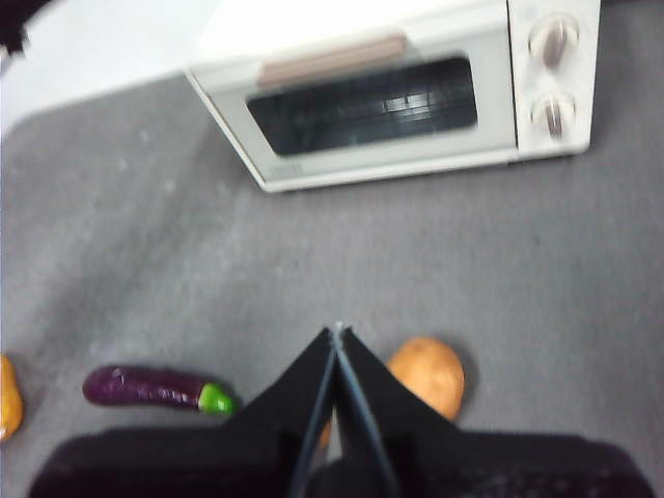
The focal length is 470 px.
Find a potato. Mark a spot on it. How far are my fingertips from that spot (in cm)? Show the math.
Where the fingertips would meet: pixel (340, 337), depth: about 13.4 cm
Potato: pixel (427, 367), depth: about 34.9 cm
Ahead = object depth - fingertip depth = 34.9 - 13.4 = 21.5 cm
Right of the fingertips: about 6.5 cm
Down from the fingertips: about 6.4 cm
Distance = sqrt(ahead^2 + right^2 + down^2) = sqrt(21.5^2 + 6.5^2 + 6.4^2) = 23.4 cm
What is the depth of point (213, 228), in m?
0.60
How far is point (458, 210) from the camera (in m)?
0.49
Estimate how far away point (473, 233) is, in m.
0.47
